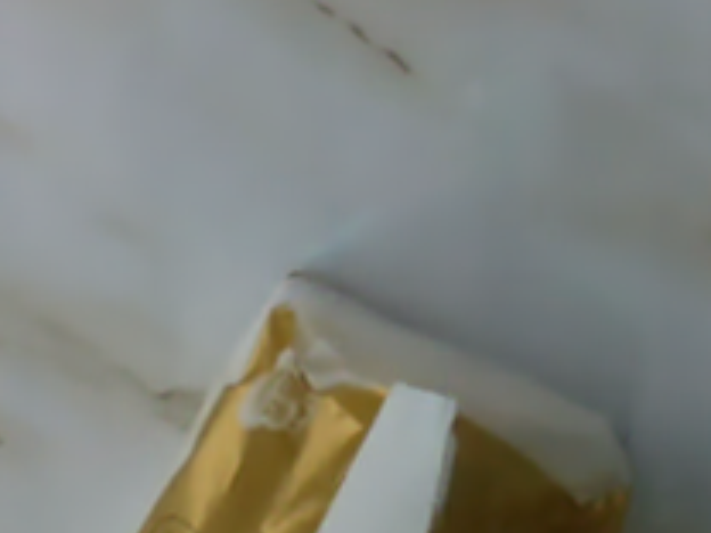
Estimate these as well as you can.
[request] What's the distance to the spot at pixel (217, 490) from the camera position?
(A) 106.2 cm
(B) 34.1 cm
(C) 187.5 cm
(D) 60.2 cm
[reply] B
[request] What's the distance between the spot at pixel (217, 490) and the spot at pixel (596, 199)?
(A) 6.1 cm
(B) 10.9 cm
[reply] B
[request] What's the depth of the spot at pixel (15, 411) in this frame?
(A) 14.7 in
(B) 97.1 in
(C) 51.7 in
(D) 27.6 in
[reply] A
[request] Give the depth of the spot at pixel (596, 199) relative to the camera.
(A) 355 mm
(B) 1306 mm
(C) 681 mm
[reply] A
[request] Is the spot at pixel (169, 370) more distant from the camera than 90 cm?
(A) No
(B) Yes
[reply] A
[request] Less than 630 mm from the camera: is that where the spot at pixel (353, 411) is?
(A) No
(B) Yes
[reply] B
